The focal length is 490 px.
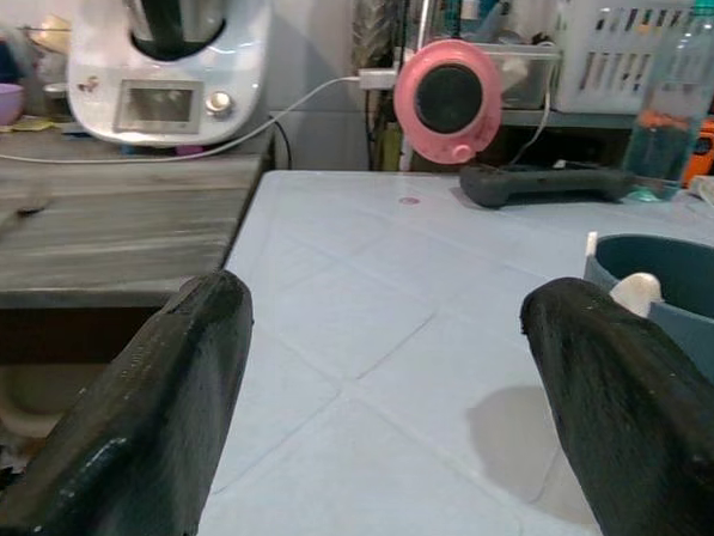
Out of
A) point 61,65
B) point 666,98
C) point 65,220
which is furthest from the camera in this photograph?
point 61,65

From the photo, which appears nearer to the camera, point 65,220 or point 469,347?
point 469,347

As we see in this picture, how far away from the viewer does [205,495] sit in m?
0.075

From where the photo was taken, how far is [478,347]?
30.5cm

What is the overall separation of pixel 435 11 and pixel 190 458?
0.655 m

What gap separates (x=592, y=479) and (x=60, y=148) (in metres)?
0.848

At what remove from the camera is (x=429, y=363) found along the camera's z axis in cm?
28.9

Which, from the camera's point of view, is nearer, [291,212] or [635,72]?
[291,212]

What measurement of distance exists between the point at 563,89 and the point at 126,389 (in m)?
0.722

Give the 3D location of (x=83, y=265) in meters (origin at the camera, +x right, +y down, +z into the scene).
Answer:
(-0.224, -0.003, 0.390)

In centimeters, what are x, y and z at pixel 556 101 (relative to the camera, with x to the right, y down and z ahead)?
(27.4, -23.0, 66.9)

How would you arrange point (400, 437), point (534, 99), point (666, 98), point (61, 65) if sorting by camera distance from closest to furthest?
point (400, 437) < point (666, 98) < point (534, 99) < point (61, 65)

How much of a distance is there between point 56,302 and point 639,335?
1.305 ft

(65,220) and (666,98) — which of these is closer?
(65,220)

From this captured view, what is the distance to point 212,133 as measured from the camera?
2.292 ft

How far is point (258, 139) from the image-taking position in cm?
80.0

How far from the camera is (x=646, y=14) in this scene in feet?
2.018

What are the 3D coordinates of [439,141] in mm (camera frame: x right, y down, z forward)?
(109, -169, 646)

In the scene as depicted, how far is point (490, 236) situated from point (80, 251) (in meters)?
0.377

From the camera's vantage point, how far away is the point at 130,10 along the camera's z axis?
0.734 m

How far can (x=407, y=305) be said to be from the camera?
35.0 cm

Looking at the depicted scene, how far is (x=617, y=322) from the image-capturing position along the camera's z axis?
7.6cm

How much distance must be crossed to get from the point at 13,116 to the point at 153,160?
13.90 inches
